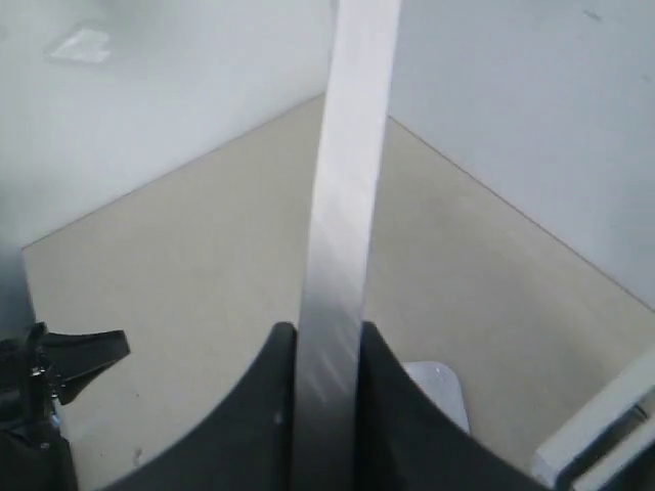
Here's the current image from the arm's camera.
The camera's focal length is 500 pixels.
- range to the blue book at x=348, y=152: 92 millimeters
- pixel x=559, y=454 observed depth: 352 millimeters
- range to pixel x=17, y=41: 710 millimeters
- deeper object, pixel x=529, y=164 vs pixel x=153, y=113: Pixel x=153, y=113
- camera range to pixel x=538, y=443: 552 millimeters
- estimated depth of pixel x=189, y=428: 629 millimeters
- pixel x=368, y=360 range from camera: 96 millimeters
